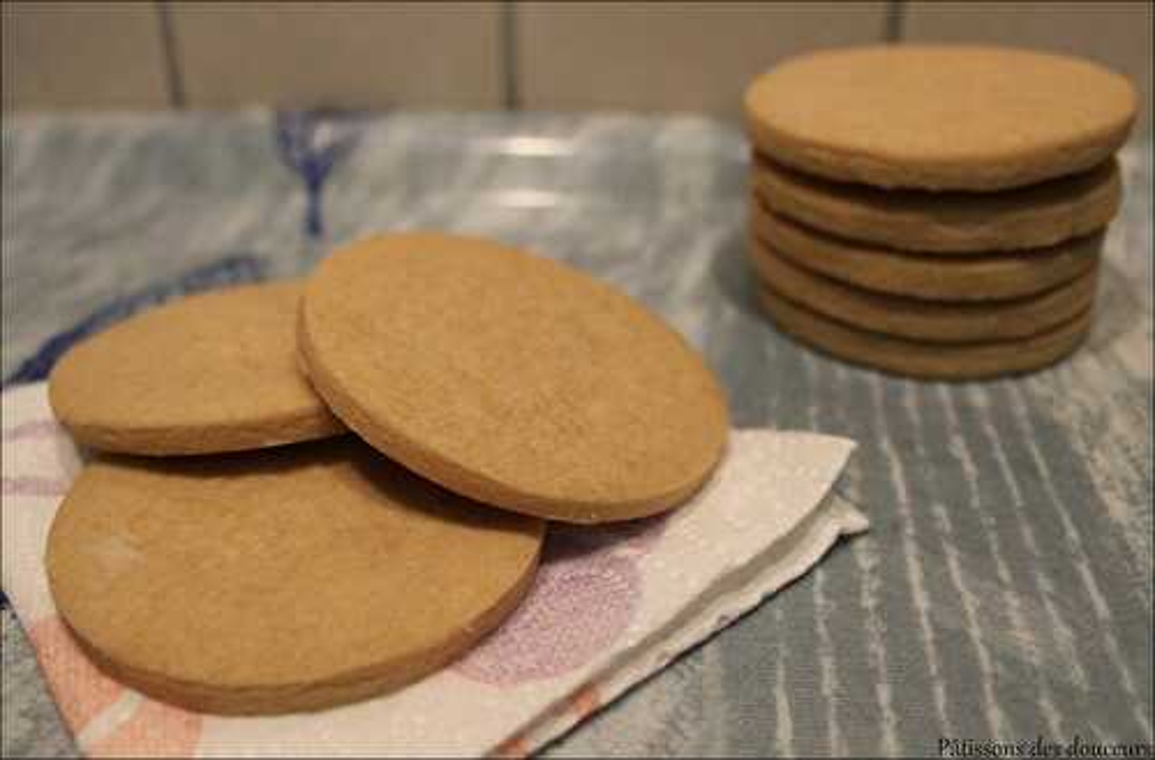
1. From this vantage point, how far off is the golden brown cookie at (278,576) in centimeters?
Approximately 28.1cm.
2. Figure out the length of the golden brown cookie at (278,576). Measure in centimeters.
Roughly 7.8cm.
